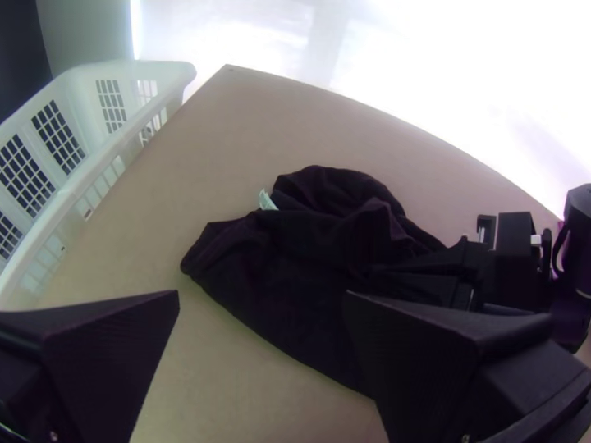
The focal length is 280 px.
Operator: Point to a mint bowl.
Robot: not in this picture
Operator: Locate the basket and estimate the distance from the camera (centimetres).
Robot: (61, 202), 23.2 cm
